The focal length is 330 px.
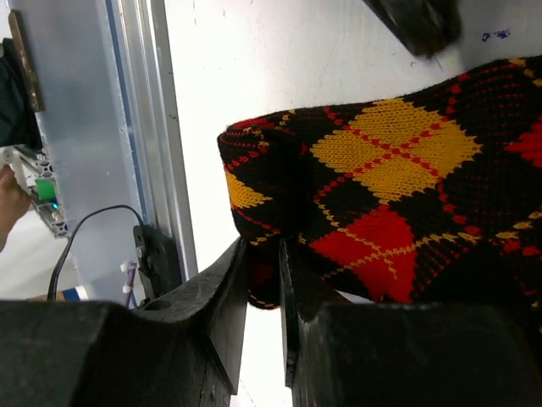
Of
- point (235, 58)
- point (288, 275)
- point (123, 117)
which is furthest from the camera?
point (123, 117)

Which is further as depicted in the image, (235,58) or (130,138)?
(130,138)

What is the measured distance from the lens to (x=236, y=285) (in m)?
0.111

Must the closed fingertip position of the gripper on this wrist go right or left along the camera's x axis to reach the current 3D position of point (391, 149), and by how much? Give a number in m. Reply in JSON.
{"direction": "right", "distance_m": 0.040}

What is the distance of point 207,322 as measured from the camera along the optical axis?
72 mm

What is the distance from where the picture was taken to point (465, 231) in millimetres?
91

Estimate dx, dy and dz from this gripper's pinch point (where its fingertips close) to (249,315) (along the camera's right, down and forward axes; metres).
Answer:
(-0.013, 0.054, 0.063)

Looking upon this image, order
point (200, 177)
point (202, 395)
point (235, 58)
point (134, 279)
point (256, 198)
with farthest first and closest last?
point (134, 279) > point (200, 177) > point (235, 58) > point (256, 198) > point (202, 395)

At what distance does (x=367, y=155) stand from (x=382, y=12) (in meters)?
0.044

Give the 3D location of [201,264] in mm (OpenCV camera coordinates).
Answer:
(-57, 47, 247)

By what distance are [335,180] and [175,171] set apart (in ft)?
0.511

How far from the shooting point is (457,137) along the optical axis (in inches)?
3.53

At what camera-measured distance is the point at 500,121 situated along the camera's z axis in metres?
0.082

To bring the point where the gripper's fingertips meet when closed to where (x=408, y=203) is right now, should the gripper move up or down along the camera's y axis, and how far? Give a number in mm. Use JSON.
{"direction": "up", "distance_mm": 18}

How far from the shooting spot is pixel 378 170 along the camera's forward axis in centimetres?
10.7

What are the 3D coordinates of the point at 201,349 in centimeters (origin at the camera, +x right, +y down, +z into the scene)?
(-1.5, 3.0, 6.7)

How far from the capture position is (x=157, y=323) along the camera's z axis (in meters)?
0.044

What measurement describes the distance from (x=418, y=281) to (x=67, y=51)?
0.435m

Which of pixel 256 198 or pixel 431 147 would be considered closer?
pixel 431 147

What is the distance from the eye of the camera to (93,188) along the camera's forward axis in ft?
1.402

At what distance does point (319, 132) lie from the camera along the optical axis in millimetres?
119

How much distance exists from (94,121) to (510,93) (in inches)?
14.79

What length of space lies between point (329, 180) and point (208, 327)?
0.225 feet

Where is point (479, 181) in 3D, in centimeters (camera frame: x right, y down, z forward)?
(5.3, -0.5, 8.7)

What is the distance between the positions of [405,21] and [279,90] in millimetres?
79

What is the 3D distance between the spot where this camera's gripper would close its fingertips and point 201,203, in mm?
90

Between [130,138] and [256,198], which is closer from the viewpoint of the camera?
[256,198]
